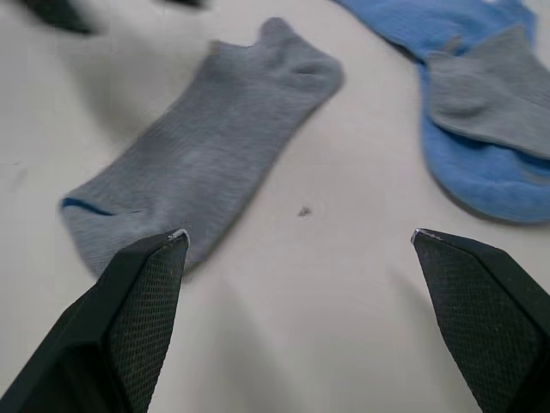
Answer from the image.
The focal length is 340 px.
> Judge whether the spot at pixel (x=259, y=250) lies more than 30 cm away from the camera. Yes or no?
No
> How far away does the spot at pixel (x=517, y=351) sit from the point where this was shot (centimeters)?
6.0 cm
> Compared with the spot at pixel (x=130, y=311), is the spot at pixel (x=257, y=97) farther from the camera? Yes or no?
Yes
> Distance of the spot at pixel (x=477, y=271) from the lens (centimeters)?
7.1 cm
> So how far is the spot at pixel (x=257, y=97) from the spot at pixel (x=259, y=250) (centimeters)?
10.2 cm
